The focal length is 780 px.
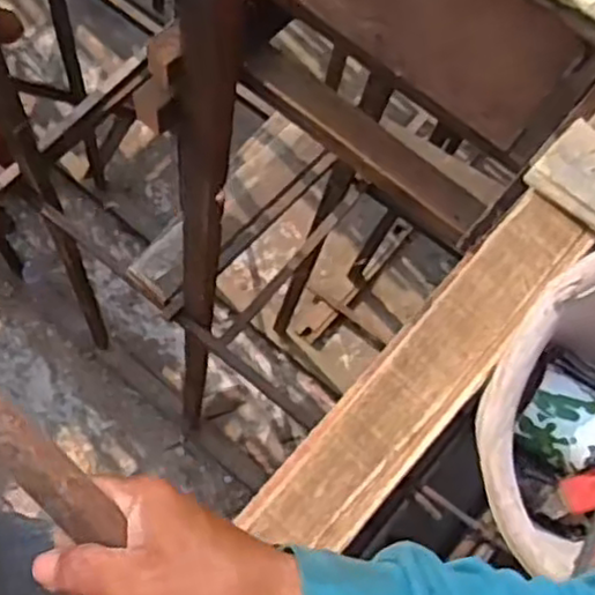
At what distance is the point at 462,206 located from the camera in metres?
1.200

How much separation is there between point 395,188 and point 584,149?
1.516 ft

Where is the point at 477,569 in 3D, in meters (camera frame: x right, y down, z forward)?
(0.086, 0.131, 0.388)

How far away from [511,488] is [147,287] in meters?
1.731

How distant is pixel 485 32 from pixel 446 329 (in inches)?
22.90

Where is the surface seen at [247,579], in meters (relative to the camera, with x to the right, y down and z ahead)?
(-0.022, 0.123, 0.341)

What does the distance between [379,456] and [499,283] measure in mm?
190

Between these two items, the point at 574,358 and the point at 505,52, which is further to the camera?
the point at 505,52

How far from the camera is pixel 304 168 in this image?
2440 mm

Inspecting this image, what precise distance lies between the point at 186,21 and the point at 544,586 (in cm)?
83.4

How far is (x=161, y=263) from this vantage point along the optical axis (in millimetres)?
2192

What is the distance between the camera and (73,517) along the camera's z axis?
34.4 centimetres

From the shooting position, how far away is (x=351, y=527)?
637 mm

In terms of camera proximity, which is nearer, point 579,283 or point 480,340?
point 579,283

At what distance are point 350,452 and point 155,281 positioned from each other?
159.5cm

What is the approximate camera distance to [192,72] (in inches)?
42.78

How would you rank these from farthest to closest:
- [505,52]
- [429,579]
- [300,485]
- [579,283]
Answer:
[505,52] → [300,485] → [579,283] → [429,579]

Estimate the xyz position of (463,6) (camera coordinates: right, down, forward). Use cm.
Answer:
(22.4, -39.7, 108.7)

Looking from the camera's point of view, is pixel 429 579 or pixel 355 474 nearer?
pixel 429 579

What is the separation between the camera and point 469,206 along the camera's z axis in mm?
1195

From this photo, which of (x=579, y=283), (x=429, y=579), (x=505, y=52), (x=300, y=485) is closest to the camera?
(x=429, y=579)

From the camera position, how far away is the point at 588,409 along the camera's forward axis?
0.639 m

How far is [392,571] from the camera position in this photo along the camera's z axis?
1.182ft
